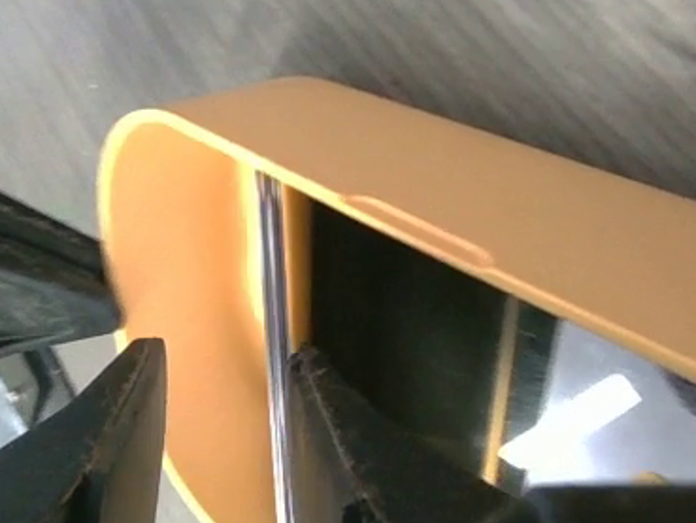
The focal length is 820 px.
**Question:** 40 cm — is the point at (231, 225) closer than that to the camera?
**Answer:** Yes.

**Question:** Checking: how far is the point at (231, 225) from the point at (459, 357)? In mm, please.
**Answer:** Around 71 mm.

